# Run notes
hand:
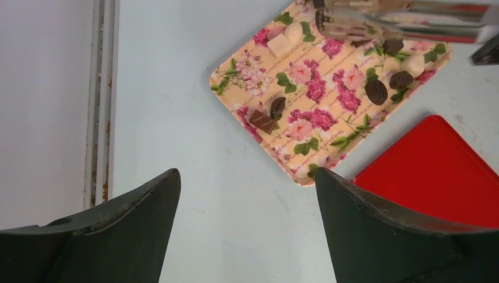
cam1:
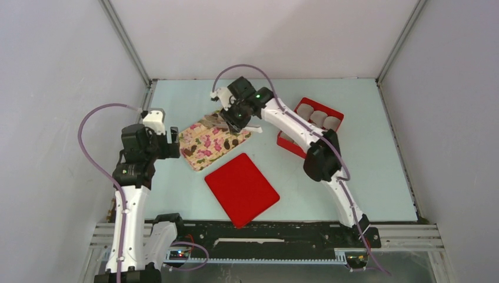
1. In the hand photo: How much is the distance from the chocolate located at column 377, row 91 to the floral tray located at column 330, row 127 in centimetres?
8.0 centimeters
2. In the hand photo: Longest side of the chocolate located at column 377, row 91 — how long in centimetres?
3.6 centimeters
